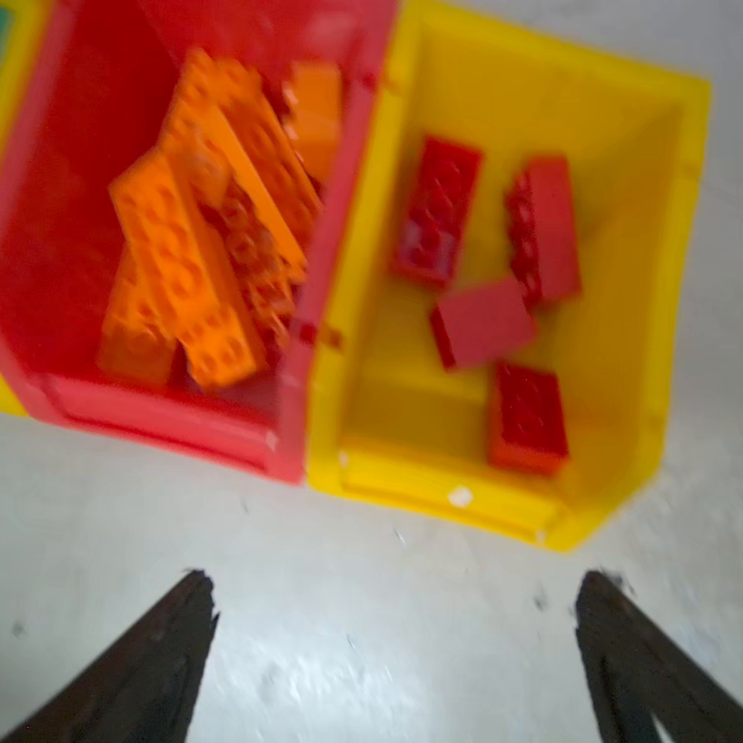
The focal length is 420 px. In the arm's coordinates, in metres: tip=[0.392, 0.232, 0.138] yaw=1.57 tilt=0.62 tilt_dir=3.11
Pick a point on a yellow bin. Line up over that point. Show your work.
Yellow bin: at (491, 86)
Where the gripper would land: (386, 509)
Offset right in the image ≈ 0.042 m
Offset up in the image ≈ 0.164 m
Image right, in the arm's axes = (cos(yaw), sin(yaw)) = (cos(1.57), sin(1.57)) = (0.001, 1.000)
Image up, in the arm's axes = (-sin(yaw), cos(yaw)) = (-1.000, 0.001)
Move = offset right * image right + offset up * image up = 0.042 * (0.001, 1.000) + 0.164 * (-1.000, 0.001) = (-0.164, 0.042) m
Target = tip + move = (0.392, 0.232) + (-0.164, 0.042) = (0.228, 0.274) m
Length of the move = sqrt((-0.164)^2 + 0.042^2) = 0.169 m
Already lined up (within 0.02 m)? 0.169 >= 0.02, so no
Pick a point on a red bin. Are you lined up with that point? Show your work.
Red bin: at (33, 295)
Where the gripper would land: (386, 509)
Offset right in the image ≈ -0.132 m
Offset up in the image ≈ 0.084 m
Image right, in the arm's axes = (cos(yaw), sin(yaw)) = (cos(1.57), sin(1.57)) = (0.001, 1.000)
Image up, in the arm's axes = (-sin(yaw), cos(yaw)) = (-1.000, 0.001)
Move = offset right * image right + offset up * image up = -0.132 * (0.001, 1.000) + 0.084 * (-1.000, 0.001) = (-0.084, -0.132) m
Target = tip + move = (0.392, 0.232) + (-0.084, -0.132) = (0.308, 0.100) m
Length of the move = sqrt((-0.084)^2 + (-0.132)^2) = 0.156 m
Lined up (within 0.02 m)? 0.156 >= 0.02, so no
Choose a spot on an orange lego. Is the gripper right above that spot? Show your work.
Orange lego: at (313, 86)
Where the gripper would land: (386, 509)
Offset right in the image ≈ -0.031 m
Offset up in the image ≈ 0.173 m
Image right, in the arm's axes = (cos(yaw), sin(yaw)) = (cos(1.57), sin(1.57)) = (0.001, 1.000)
Image up, in the arm's axes = (-sin(yaw), cos(yaw)) = (-1.000, 0.001)
Move = offset right * image right + offset up * image up = -0.031 * (0.001, 1.000) + 0.173 * (-1.000, 0.001) = (-0.173, -0.031) m
Target = tip + move = (0.392, 0.232) + (-0.173, -0.031) = (0.219, 0.201) m
Length of the move = sqrt((-0.173)^2 + (-0.031)^2) = 0.176 m
Lined up (within 0.02 m)? 0.176 >= 0.02, so no
